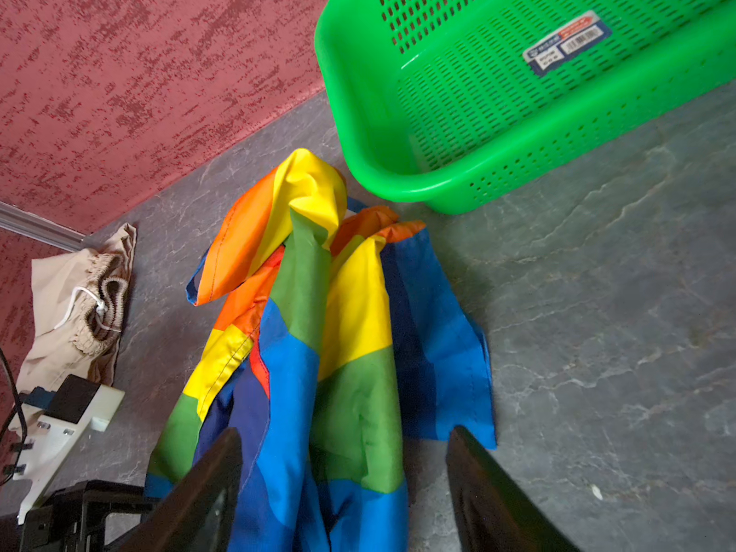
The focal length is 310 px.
### Tell me how far into the scene the spot at (x=359, y=20) sits, measured from the camera. Answer in mm. A rough figure will do.
291 mm

### Tell me how far into the scene the spot at (x=666, y=408) sits, measured from the camera. Answer in mm. A rough figure will do.
189 mm

### Tell me how far into the scene the spot at (x=169, y=247) sits, measured from the camera. Answer in mm. A rough figure will do.
476 mm

### Tell me how far into the scene the spot at (x=327, y=481) sits, measured from the camera. Answer in mm. A rough figure will do.
184 mm

### Tell me how far into the scene the spot at (x=283, y=202) sits, measured from the camera. Answer in mm. A rough figure will do.
197 mm

### Tell me how far into the scene the spot at (x=486, y=268) sits, measured from the camera. Answer in mm. A rough figure will do.
252 mm

